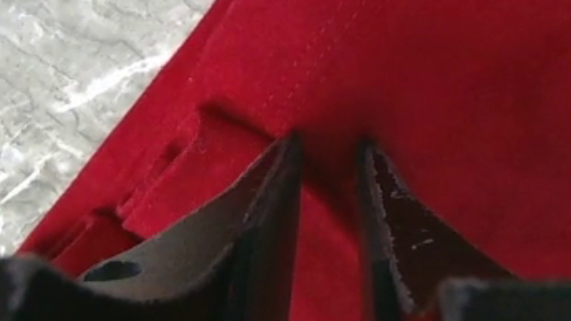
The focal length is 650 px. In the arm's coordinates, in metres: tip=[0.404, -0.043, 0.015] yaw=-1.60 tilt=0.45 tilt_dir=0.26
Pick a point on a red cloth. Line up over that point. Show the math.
Red cloth: pixel (489, 57)
Going straight down, the gripper lands at: (330, 145)
Error right in the picture ≈ 0.033 m
Error up in the picture ≈ 0.026 m
Picture right, in the arm's axes = (cos(yaw), sin(yaw)) = (cos(-1.60), sin(-1.60)) = (-0.029, -1.000)
Picture up, in the arm's axes = (-sin(yaw), cos(yaw)) = (1.000, -0.029)
Move = error right × picture right + error up × picture up = 0.033 × (-0.029, -1.000) + 0.026 × (1.000, -0.029) = (0.025, -0.034) m
Goal = tip + move = (0.404, -0.043) + (0.025, -0.034) = (0.429, -0.077) m
Distance to move = √(0.025² + (-0.034)²) = 0.042 m
Lined up before the move (within 0.02 m)? 0.042 ≥ 0.02, so no
